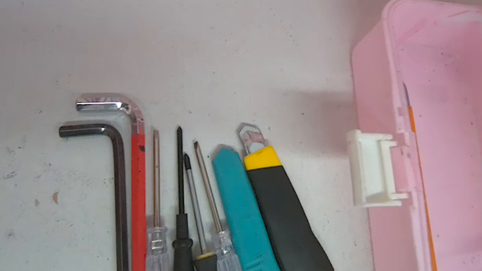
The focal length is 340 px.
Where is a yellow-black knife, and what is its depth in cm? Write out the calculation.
Location: (286, 226)
Edges: (268, 234), (306, 216)
Size in pixels = sqrt((306 - 268)**2 + (234 - 216)**2) = 42 px
True size ~ 3.4 cm
Depth = focal length * true size / size in pixels = 340 * 3.4 / 42 = 27.5 cm
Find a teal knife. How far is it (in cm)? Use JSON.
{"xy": [249, 230], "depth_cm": 27.4}
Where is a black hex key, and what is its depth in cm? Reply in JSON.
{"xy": [120, 215], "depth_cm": 25.8}
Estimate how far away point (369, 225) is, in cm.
31.2
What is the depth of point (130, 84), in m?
0.288
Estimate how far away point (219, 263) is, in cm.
26.3
